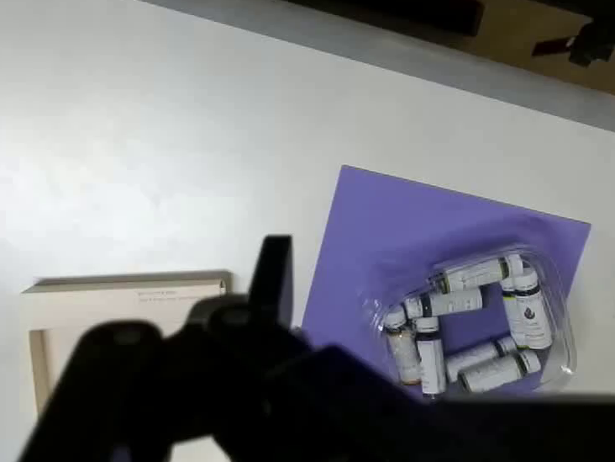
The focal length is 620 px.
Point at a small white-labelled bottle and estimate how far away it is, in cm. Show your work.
Position in the image: (530, 323)
Endpoints: (512, 254), (536, 348)
Size in the image = √((536 - 512)² + (348 - 254)²) = 97 px
True size ≈ 9.5 cm
Depth = focal length · true size / size in the image = 620 · 9.5 / 97 = 60.7 cm
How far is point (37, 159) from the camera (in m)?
0.560
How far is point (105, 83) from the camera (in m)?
0.553
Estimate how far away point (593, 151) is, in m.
0.609
